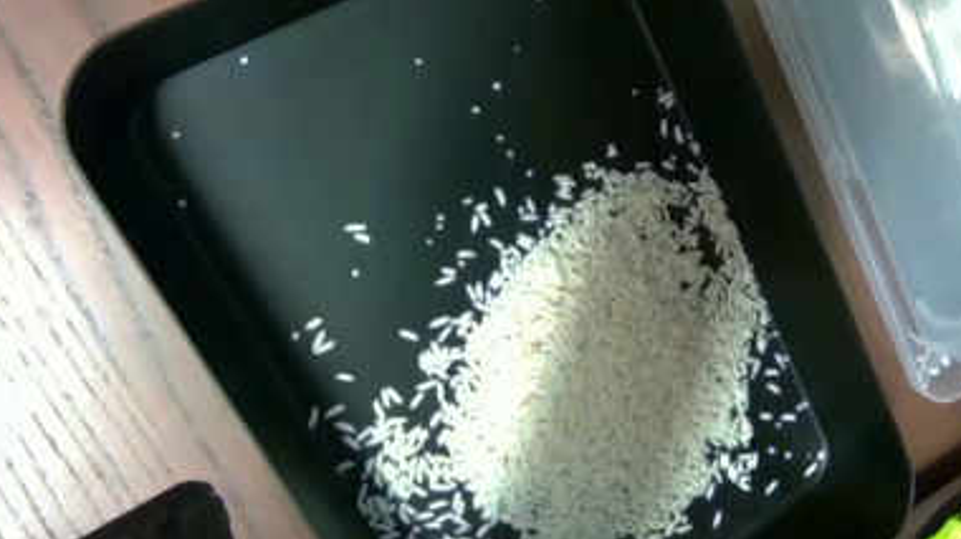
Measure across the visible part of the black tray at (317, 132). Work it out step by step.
Actual size ≈ 19.9 cm
Edges: (248, 426), (802, 198)
Size in the image = sqrt((802 - 248)^2 + (426 - 198)^2) = 599 px
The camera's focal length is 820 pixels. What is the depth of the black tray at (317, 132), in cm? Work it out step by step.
Distance from the camera = focal length * actual size / size in the image = 820 * 19.9 / 599 = 27.2 cm
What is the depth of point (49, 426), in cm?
23.3
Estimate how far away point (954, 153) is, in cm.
27.6
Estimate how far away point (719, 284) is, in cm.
31.1
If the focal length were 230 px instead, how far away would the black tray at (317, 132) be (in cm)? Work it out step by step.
Distance from the camera = focal length * actual size / size in the image = 230 * 19.9 / 599 = 7.6 cm
